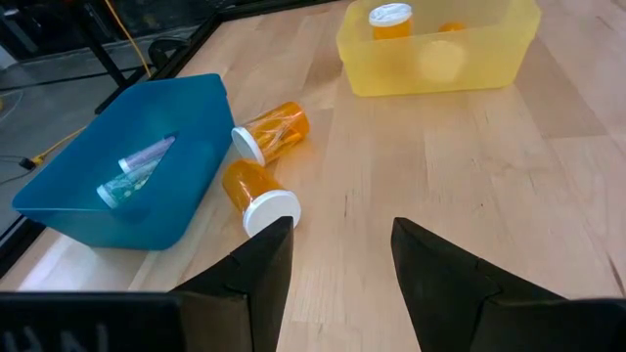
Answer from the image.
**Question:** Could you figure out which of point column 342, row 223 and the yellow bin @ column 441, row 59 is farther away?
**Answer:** yellow bin @ column 441, row 59

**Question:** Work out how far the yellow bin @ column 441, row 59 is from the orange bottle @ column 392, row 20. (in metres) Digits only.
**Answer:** 0.073

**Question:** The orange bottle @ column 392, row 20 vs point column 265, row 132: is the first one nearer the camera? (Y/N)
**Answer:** N.

